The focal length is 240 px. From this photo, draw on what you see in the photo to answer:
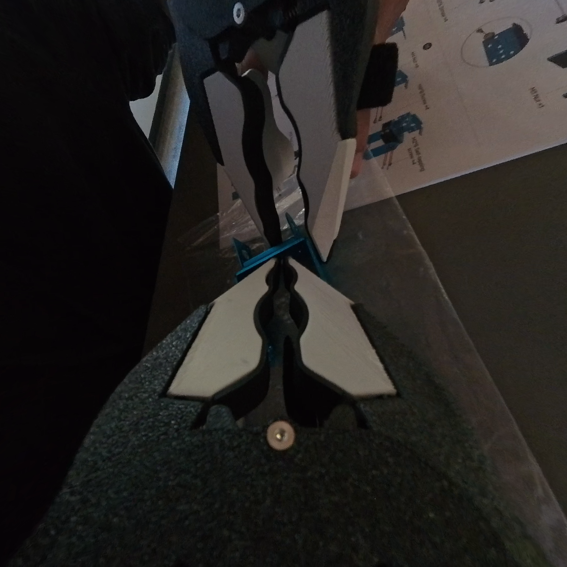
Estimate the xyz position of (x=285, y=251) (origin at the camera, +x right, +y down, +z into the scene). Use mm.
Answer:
(1, -21, 152)

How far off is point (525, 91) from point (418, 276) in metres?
0.118

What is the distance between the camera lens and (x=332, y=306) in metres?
0.095

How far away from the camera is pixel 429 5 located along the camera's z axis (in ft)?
0.547

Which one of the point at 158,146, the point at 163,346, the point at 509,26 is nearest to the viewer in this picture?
the point at 163,346

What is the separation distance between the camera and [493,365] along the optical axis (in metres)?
0.116

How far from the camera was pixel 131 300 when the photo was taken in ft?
0.705

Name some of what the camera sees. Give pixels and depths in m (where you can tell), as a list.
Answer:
- bracket (260, 260)
- white printed sheet (460, 76): 0.149 m

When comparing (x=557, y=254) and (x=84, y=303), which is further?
(x=84, y=303)

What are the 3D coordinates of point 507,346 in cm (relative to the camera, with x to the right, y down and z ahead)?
(10.9, 3.0, 11.5)

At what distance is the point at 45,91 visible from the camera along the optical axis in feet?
0.573

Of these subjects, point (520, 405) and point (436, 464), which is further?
point (520, 405)

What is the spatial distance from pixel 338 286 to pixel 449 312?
0.201 feet

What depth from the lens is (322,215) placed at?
122 mm

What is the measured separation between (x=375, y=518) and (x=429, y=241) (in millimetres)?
137

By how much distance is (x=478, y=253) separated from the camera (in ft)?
0.419

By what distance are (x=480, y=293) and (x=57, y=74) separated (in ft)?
1.078

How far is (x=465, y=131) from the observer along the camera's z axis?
14.2 cm
